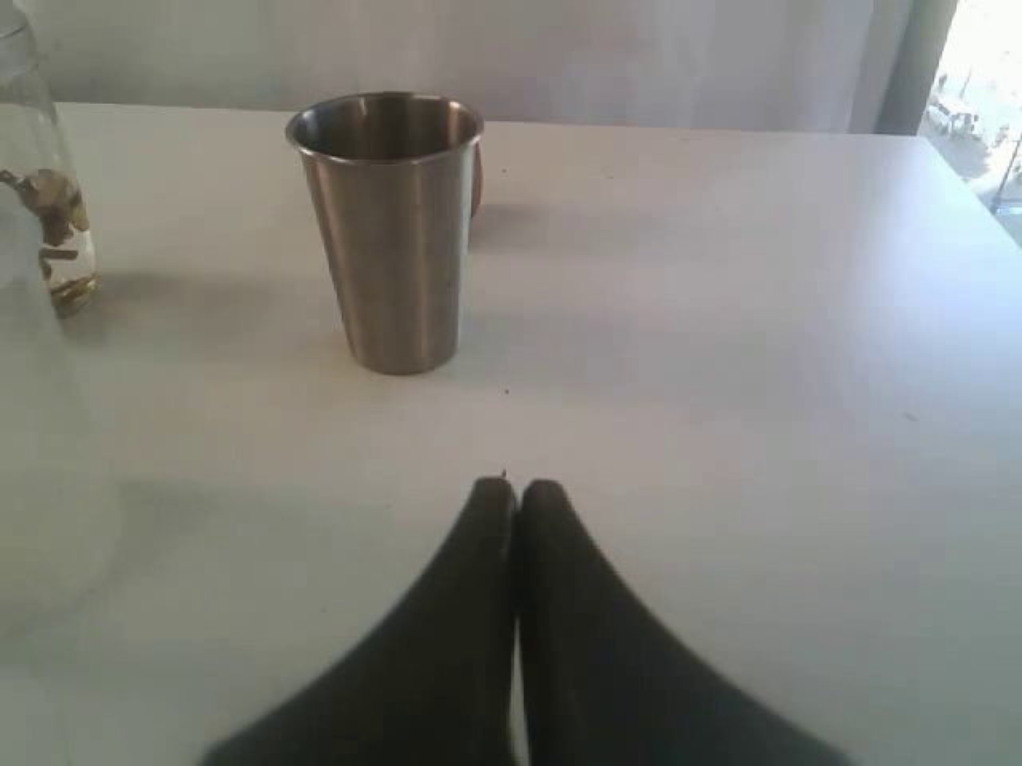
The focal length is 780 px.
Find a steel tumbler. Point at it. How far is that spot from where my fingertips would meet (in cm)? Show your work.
Where the fingertips would meet: pixel (518, 568), depth ≈ 12.0 cm
Steel tumbler: pixel (392, 232), depth ≈ 34.5 cm
Ahead = object depth - fingertip depth = 34.5 - 12.0 = 22.5 cm
Right of the fingertips ≈ -5.3 cm
Down from the fingertips ≈ -8.5 cm
Straight-line distance = √(ahead² + right² + down²) = √(22.5² + (-5.3)² + (-8.5)²) = 24.6 cm
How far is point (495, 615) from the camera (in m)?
0.08
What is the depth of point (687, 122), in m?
0.74
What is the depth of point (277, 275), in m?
0.49
